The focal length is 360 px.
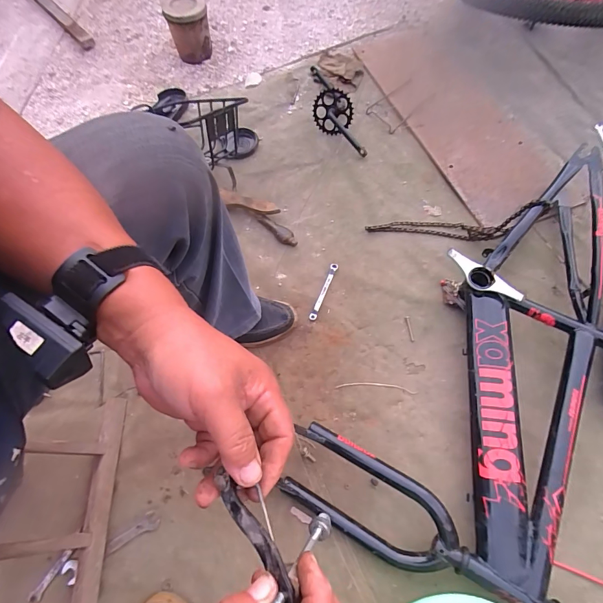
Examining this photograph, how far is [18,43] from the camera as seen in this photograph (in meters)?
1.203

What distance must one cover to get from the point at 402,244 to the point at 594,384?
44.4 cm

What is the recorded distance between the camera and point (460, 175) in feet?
2.807

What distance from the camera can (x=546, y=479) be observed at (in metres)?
0.562

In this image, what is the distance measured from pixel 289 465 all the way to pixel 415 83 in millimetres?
967

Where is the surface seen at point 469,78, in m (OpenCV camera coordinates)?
(0.433, -0.575, 0.934)

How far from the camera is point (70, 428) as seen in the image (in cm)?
67.5

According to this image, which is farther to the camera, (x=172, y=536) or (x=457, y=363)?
(x=457, y=363)

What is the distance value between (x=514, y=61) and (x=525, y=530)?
105.6 centimetres

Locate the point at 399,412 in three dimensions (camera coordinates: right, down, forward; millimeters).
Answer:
(183, 207, 677)

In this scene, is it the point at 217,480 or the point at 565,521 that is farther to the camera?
the point at 565,521

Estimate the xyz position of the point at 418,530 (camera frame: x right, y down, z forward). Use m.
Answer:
(0.195, 0.383, 0.605)

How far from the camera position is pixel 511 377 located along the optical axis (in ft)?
2.047

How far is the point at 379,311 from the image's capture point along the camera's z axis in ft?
2.479

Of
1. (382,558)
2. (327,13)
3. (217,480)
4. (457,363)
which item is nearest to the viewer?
(217,480)

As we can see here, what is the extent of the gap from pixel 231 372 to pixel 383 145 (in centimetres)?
85.0

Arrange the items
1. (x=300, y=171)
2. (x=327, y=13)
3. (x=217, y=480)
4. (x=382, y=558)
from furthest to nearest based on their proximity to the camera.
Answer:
(x=327, y=13) > (x=300, y=171) > (x=382, y=558) > (x=217, y=480)

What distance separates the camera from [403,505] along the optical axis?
62.1 centimetres

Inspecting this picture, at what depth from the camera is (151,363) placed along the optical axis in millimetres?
236

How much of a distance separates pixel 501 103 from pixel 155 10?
1.193 m

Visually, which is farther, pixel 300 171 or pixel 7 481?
pixel 300 171

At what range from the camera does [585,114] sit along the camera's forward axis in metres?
0.878

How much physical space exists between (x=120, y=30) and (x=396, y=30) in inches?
36.30
